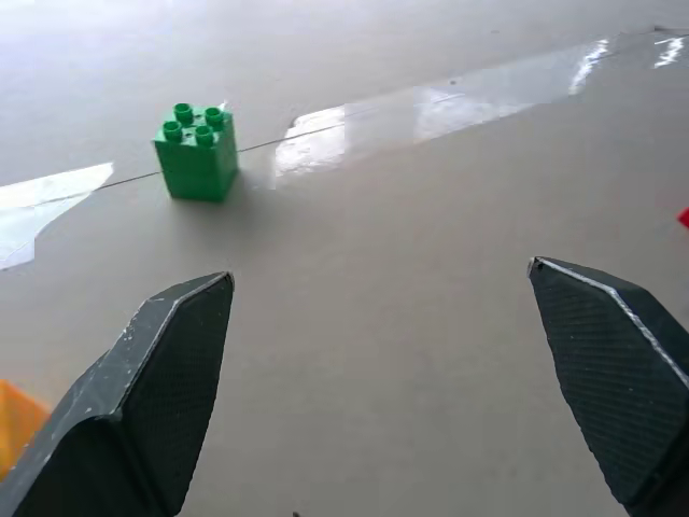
A gripper closing on the green cube needs an opening of about 0.04 m.
The camera depth at the green cube is 0.21 m.
